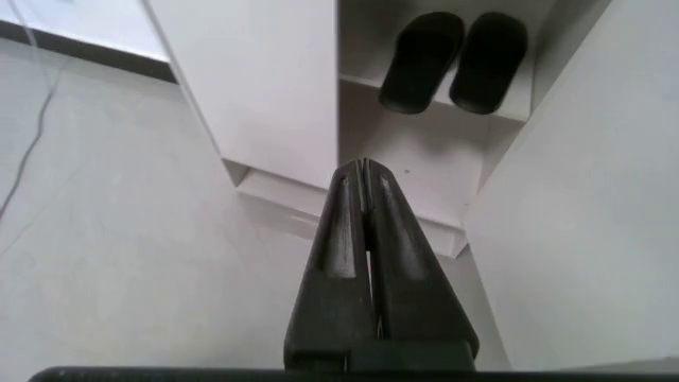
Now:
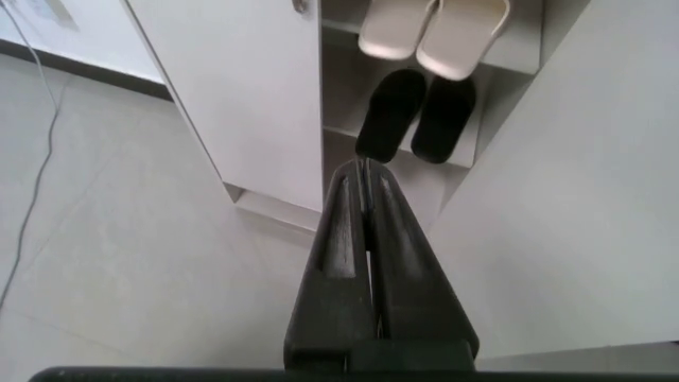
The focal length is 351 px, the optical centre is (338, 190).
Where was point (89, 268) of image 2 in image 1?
[70, 260]
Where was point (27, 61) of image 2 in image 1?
[21, 43]
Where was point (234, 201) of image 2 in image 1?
[236, 184]
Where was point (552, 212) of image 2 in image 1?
out of view
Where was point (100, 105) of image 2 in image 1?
[96, 87]
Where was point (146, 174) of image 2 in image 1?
[141, 158]
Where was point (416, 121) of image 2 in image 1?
[454, 68]
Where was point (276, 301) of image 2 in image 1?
[282, 301]
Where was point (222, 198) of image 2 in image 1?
[222, 182]
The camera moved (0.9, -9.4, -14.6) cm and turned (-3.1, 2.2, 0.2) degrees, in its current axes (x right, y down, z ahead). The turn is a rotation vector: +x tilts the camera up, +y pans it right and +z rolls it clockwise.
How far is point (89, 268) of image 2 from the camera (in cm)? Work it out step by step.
Same point in image 1: (70, 260)
Lens distortion: small
Without the rotation = (70, 260) rotated by (3.1, -2.2, -0.2) degrees = (51, 243)
Parallax in x = 51 − 89 = -38 px
Pixels from centre = 51 − 338 = -287 px
Depth = (focal length × move right − pixels from centre × move ahead) / parallax = (351 × 0.9 − (-287) × (-14.6)) / (-38) = (315.9 − 4190.2) / (-38) = -3874.3 / (-38) = 102.0 cm
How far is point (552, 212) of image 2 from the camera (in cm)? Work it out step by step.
Same point in image 1: out of view, so can't triangulate
Depth ≈ 42.1 cm
